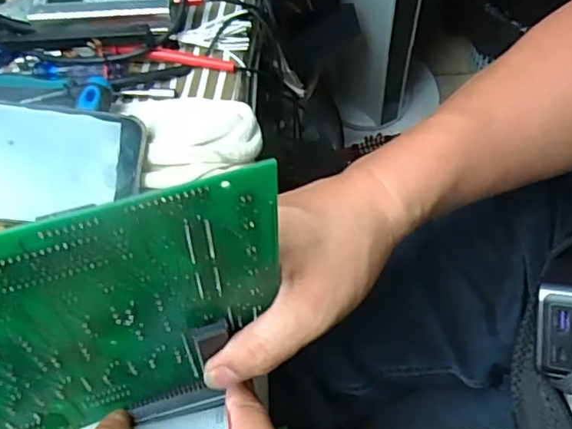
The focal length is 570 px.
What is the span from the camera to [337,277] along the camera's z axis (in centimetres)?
26.9

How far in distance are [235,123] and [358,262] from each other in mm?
167

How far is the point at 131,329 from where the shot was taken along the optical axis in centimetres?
25.1

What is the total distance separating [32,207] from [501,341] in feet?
1.060

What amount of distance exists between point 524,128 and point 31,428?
29.2 centimetres

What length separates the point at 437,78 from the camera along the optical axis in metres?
1.162

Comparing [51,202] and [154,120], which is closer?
[51,202]

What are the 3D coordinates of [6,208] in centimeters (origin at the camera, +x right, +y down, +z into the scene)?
(-16.9, -0.4, 35.1)

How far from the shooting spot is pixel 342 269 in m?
0.270

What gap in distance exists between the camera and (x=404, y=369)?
426mm

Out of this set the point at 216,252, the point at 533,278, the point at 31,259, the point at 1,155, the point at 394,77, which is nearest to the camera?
the point at 31,259

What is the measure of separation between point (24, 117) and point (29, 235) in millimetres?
201

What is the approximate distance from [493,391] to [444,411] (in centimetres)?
4.0

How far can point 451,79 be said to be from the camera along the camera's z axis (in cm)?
115.9

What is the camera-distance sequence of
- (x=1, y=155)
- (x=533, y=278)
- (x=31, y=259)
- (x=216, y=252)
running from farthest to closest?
(x=533, y=278), (x=1, y=155), (x=216, y=252), (x=31, y=259)

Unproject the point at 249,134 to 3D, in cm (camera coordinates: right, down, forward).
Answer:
(-2.6, -5.5, 39.8)

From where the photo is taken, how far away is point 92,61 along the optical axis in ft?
1.369

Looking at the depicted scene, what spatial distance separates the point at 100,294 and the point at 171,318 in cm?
4.1

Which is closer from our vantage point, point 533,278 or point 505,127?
point 505,127

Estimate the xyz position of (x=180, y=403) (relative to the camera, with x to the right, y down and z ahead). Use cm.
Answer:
(-5.5, 9.8, 30.2)

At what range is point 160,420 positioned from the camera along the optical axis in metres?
0.287

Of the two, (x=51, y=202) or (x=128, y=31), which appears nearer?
(x=51, y=202)

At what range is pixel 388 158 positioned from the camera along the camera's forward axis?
0.296 metres
